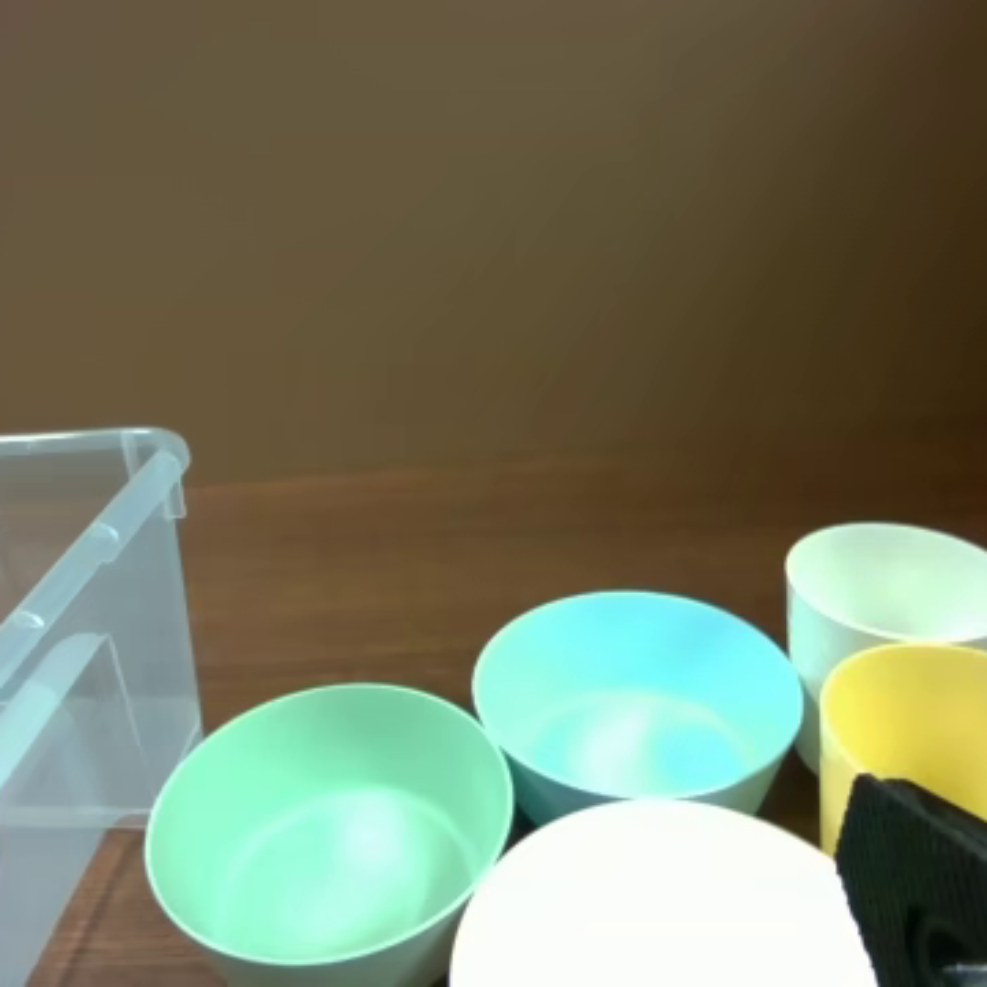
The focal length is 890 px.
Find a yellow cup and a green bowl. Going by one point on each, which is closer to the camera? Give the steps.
Yellow cup: at (949, 716), depth ≈ 27.9 cm
Green bowl: at (333, 810), depth ≈ 34.1 cm
Depths: 27.9 < 34.1
Closer: yellow cup
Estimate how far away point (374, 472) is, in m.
0.63
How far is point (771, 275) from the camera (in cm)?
59.3
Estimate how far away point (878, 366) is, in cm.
62.4
